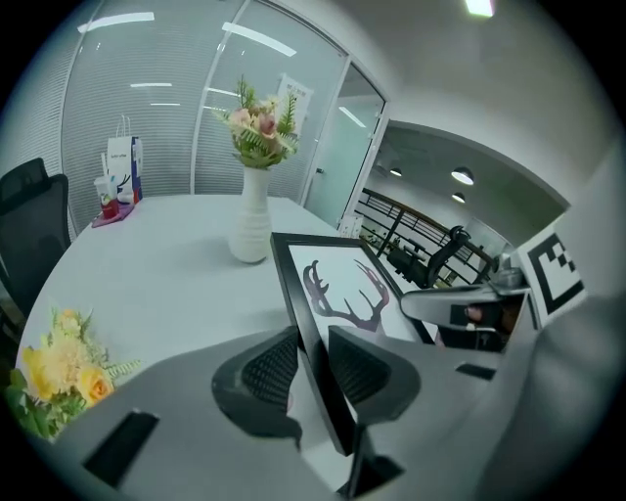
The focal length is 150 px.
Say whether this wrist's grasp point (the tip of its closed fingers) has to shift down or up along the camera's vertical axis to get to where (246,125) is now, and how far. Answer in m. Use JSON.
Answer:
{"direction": "up", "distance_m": 0.226}

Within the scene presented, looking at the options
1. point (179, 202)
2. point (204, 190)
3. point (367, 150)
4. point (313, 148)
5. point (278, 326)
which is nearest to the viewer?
point (278, 326)

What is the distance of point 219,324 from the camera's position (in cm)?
19.4

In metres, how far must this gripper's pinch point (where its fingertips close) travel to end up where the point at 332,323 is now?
0.017

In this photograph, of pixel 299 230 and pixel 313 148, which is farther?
pixel 313 148

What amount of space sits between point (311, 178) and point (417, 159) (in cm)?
480.7

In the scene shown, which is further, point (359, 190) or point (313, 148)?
point (359, 190)

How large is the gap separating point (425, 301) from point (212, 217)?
0.606 meters

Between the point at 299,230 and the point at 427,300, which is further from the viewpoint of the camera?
the point at 299,230

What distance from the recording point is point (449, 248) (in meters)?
1.124

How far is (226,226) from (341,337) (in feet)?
1.592

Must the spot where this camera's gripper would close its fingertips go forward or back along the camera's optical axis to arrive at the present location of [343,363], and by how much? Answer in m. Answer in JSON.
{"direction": "back", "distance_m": 0.025}

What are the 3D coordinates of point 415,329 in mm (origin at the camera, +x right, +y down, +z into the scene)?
(116, 87, 135)

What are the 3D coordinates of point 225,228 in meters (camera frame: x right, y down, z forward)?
(-0.278, -0.076, 0.428)

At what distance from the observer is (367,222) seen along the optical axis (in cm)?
384.3

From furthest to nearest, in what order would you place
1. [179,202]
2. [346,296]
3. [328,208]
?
1. [328,208]
2. [179,202]
3. [346,296]

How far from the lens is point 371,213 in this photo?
177.16 inches

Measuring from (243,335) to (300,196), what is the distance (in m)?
1.624

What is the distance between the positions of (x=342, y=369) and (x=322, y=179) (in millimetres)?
2766

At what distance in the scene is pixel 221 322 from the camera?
19.8 cm

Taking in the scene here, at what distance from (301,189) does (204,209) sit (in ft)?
4.091

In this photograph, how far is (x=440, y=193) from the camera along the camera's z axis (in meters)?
3.772

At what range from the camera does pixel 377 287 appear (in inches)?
6.50

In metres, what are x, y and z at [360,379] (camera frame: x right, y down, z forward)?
(0.028, 0.074, 0.068)

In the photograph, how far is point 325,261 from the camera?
0.518 ft

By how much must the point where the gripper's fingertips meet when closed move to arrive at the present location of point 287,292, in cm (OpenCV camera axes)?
(-3.0, -1.9, 1.4)

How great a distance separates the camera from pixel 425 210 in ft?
13.930
